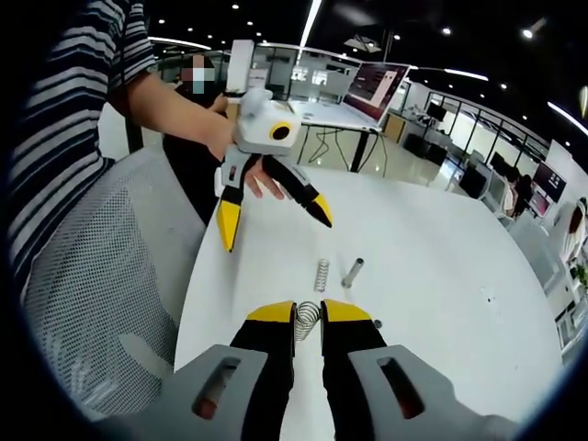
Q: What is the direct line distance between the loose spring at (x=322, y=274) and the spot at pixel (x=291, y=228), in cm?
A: ~11.1 centimeters
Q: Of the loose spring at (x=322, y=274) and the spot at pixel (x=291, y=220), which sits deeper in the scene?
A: the spot at pixel (x=291, y=220)
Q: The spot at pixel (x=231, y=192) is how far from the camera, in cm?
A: ~19.5 centimeters
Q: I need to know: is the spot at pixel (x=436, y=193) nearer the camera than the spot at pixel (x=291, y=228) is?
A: no
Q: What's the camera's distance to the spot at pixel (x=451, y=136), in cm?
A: ~376.3 centimeters
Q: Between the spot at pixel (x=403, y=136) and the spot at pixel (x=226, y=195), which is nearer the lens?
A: the spot at pixel (x=226, y=195)
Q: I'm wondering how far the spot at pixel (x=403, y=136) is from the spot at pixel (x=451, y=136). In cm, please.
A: ~158.6 centimeters
